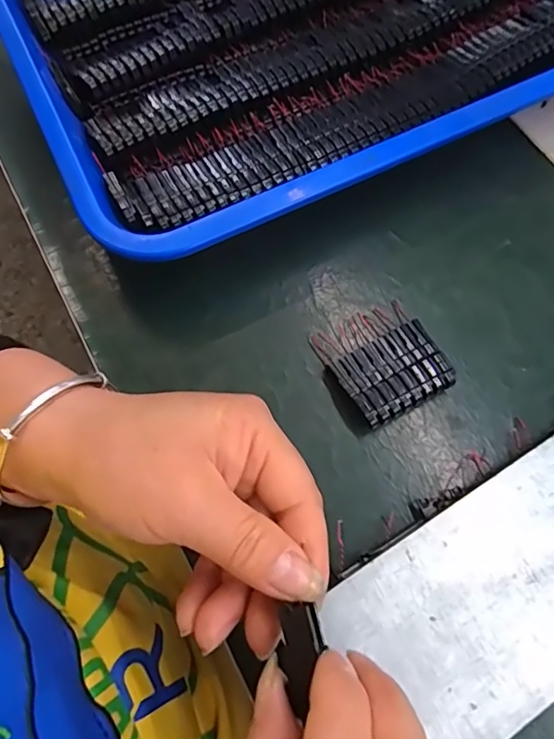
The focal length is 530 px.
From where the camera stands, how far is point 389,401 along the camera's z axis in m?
0.259

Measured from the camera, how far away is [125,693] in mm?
252

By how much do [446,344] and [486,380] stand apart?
27 millimetres

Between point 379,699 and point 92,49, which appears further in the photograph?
point 92,49

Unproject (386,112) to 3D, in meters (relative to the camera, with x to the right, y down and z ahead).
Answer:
(0.062, -0.146, 0.289)

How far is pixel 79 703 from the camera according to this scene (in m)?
0.219

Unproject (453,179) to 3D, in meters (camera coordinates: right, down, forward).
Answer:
(0.106, -0.115, 0.313)

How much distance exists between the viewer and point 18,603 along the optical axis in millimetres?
213

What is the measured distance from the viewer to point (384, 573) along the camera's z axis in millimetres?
236

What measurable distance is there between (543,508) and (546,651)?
5.6 centimetres

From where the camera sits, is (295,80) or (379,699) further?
(295,80)

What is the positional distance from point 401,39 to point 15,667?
368 millimetres

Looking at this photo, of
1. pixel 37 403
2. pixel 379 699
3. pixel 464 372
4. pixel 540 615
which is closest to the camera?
pixel 379 699

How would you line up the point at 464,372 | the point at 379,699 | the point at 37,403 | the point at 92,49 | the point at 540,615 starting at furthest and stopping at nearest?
the point at 92,49 > the point at 464,372 > the point at 540,615 > the point at 37,403 > the point at 379,699

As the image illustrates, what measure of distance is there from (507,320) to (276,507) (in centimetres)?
17.3

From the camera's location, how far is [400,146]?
0.268 m

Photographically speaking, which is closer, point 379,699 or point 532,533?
point 379,699

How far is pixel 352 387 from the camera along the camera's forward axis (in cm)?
26.5

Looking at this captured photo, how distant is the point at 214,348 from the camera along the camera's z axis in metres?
0.284

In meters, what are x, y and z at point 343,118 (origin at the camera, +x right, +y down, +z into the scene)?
(0.037, -0.142, 0.288)

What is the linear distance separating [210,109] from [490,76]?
162 millimetres

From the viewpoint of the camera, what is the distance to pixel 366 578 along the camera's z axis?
0.235m

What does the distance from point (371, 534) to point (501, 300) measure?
0.145 metres
